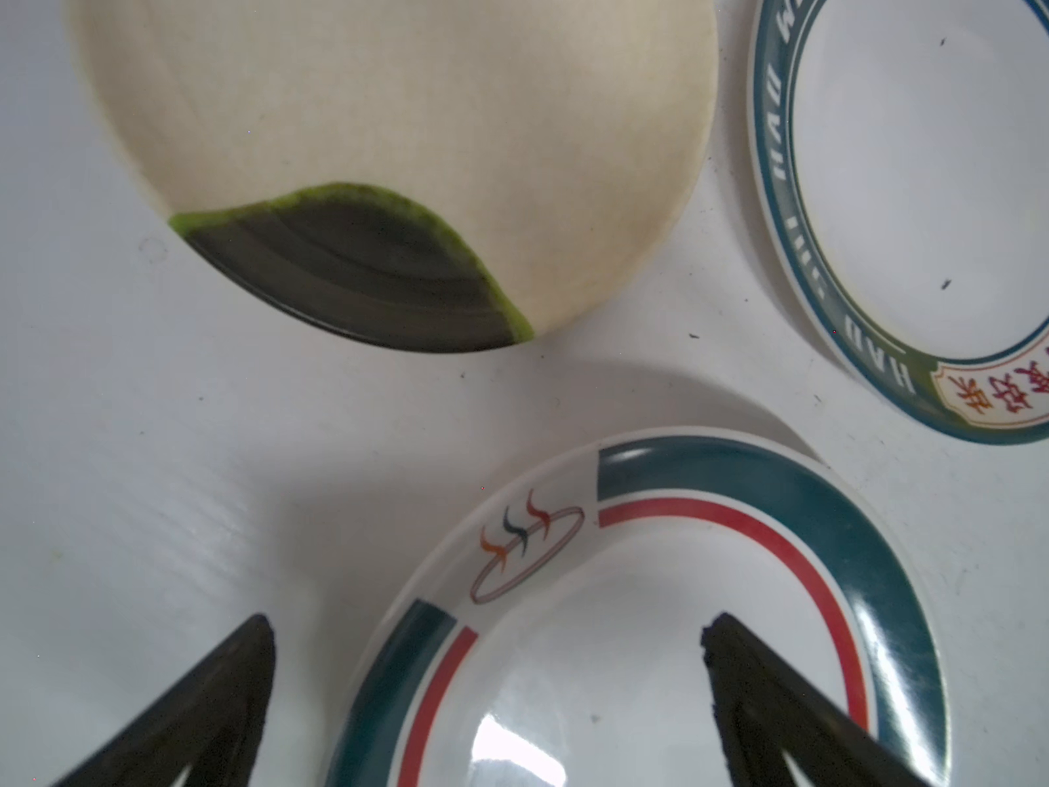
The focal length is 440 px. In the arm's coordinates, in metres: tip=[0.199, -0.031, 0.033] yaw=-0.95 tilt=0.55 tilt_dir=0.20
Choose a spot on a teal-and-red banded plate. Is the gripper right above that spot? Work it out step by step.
Teal-and-red banded plate: at (631, 654)
Where the gripper would land: (472, 602)
Gap right in the image ≈ 0.051 m
Gap up in the image ≈ -0.024 m
Image right, in the arm's axes = (cos(yaw), sin(yaw)) = (cos(-0.95), sin(-0.95)) = (0.582, -0.813)
Image up, in the arm's axes = (-sin(yaw), cos(yaw)) = (0.813, 0.582)
Move = gap right * image right + gap up * image up = 0.051 * (0.582, -0.813) + (-0.024) * (0.813, 0.582) = (0.010, -0.055) m
Target = tip + move = (0.199, -0.031) + (0.010, -0.055) = (0.209, -0.086) m
Distance to move = sqrt(0.010^2 + (-0.055)^2) = 0.056 m
Lined up (within 0.02 m)? 0.056 >= 0.02, so no
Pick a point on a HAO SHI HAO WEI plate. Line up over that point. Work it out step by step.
HAO SHI HAO WEI plate: at (943, 170)
Where the gripper would land: (472, 602)
Gap right in the image ≈ 0.168 m
Gap up in the image ≈ 0.121 m
Image right, in the arm's axes = (cos(yaw), sin(yaw)) = (cos(-0.95), sin(-0.95)) = (0.582, -0.813)
Image up, in the arm's axes = (-sin(yaw), cos(yaw)) = (0.813, 0.582)
Move = gap right * image right + gap up * image up = 0.168 * (0.582, -0.813) + 0.121 * (0.813, 0.582) = (0.196, -0.066) m
Target = tip + move = (0.199, -0.031) + (0.196, -0.066) = (0.395, -0.097) m
Distance to move = sqrt(0.196^2 + (-0.066)^2) = 0.207 m
Already lined up (within 0.02 m)? 0.207 >= 0.02, so no
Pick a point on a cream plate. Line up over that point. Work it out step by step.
Cream plate: at (404, 103)
Where the gripper would land: (472, 602)
Gap right in the image ≈ -0.016 m
Gap up in the image ≈ 0.120 m
Image right, in the arm's axes = (cos(yaw), sin(yaw)) = (cos(-0.95), sin(-0.95)) = (0.582, -0.813)
Image up, in the arm's axes = (-sin(yaw), cos(yaw)) = (0.813, 0.582)
Move = gap right * image right + gap up * image up = -0.016 * (0.582, -0.813) + 0.120 * (0.813, 0.582) = (0.088, 0.083) m
Target = tip + move = (0.199, -0.031) + (0.088, 0.083) = (0.287, 0.052) m
Distance to move = sqrt(0.088^2 + 0.083^2) = 0.121 m
Already lined up (within 0.02 m)? 0.121 >= 0.02, so no
